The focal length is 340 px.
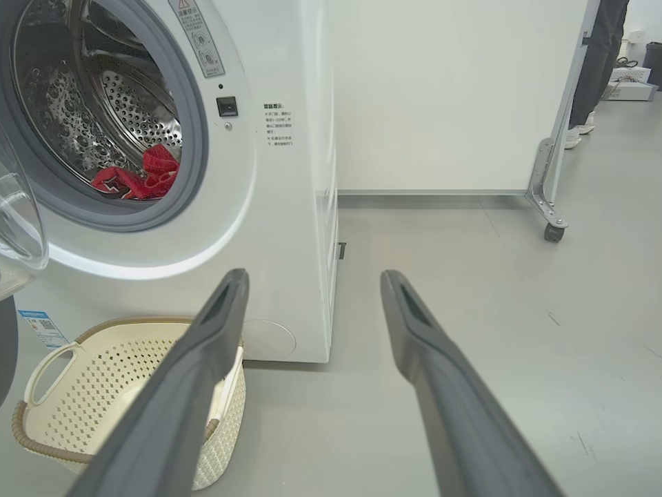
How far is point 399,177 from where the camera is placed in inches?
38.94

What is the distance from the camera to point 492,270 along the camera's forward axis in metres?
0.80

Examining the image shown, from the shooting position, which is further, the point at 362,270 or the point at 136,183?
the point at 362,270

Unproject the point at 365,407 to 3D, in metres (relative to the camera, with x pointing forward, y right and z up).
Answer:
(0.523, 0.052, -0.242)

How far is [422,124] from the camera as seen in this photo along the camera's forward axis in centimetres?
90.2

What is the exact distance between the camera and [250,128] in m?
0.35

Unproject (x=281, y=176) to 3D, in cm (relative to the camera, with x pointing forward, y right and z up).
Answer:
(37.0, -5.6, 7.9)

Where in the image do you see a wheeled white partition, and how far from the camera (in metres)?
(550, 206), 0.936 metres

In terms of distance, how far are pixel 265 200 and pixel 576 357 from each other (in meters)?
0.58

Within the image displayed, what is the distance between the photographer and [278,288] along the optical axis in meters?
0.47

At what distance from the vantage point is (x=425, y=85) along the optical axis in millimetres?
845

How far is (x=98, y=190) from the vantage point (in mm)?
460

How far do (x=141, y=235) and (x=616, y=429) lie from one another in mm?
717

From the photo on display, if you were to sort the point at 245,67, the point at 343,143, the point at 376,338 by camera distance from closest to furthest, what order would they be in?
the point at 245,67, the point at 376,338, the point at 343,143

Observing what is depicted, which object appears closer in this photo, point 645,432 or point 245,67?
point 245,67

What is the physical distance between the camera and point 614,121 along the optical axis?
1.75 m

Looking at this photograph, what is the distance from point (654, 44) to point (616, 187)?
202.2cm

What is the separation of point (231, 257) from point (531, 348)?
0.54 m
